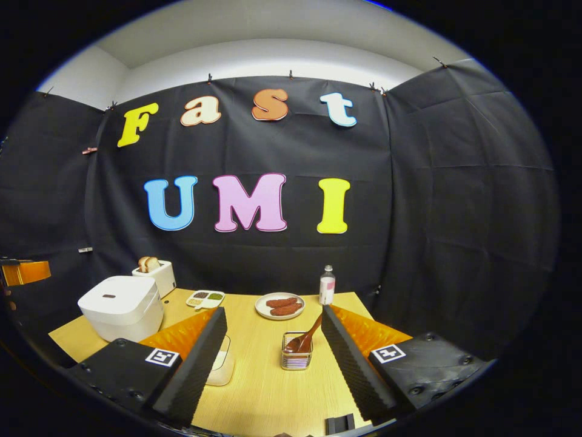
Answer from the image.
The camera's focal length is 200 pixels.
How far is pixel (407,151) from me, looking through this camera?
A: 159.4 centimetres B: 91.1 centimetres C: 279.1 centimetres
B

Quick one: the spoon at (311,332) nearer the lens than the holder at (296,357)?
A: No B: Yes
A

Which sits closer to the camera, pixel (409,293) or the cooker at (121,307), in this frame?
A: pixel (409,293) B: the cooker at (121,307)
B

